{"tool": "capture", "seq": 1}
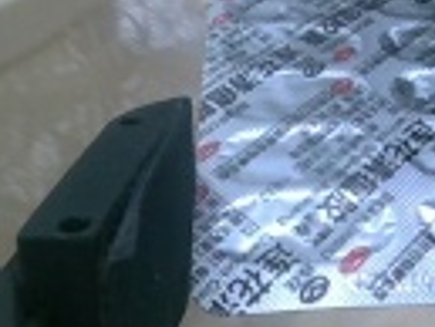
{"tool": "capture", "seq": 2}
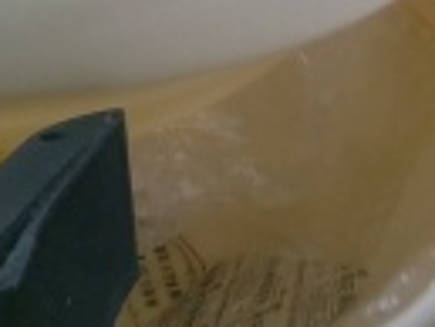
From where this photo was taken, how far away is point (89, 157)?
0.086 meters
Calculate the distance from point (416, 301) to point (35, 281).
0.064 meters
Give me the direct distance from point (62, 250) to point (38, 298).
0.007 meters
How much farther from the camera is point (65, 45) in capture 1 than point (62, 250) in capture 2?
0.094 meters
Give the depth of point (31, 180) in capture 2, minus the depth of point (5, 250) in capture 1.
-0.095 meters
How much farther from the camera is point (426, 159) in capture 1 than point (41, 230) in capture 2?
0.033 meters
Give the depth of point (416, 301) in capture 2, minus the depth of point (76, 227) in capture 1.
0.039 meters
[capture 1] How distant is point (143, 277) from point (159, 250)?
0.006 meters
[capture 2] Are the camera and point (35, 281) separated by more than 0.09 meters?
No
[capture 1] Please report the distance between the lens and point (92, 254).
0.071 meters
